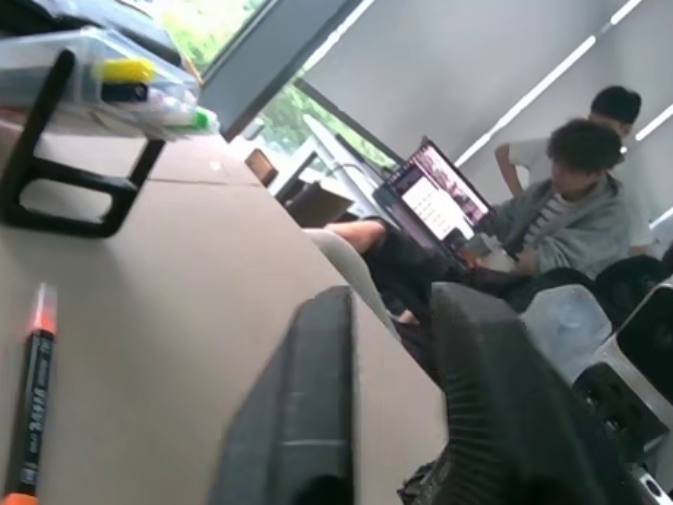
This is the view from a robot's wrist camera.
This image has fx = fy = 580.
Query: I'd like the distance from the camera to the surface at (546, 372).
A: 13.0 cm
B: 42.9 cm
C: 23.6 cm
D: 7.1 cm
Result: D
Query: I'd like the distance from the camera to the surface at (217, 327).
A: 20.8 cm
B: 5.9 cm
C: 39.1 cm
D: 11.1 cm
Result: C
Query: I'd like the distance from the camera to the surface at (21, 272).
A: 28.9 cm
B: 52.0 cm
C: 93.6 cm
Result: A
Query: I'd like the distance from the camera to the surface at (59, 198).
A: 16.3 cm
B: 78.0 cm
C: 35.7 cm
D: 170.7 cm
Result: C
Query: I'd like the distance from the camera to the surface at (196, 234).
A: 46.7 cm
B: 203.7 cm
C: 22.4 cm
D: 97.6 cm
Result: A
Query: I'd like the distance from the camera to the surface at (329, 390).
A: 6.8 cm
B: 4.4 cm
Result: A
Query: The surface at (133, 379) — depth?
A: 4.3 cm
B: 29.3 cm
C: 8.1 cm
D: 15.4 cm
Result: B
